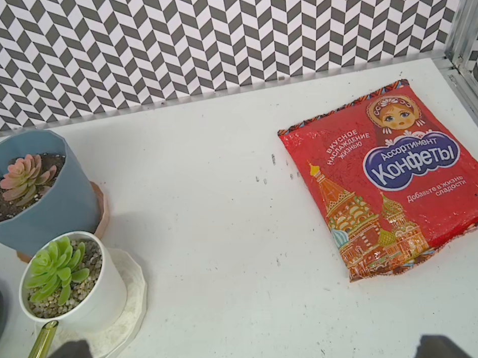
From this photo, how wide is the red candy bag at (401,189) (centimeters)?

19.5 cm

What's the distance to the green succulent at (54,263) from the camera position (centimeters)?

Approximately 35.2 cm.

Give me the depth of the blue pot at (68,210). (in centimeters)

Looks like 42.7 cm.

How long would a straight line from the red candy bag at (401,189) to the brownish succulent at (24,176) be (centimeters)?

Straight line: 46.3 cm.

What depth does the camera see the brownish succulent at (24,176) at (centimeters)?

41.7 cm, roughly.

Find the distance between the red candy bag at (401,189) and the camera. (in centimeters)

I'd estimate 41.4 cm.

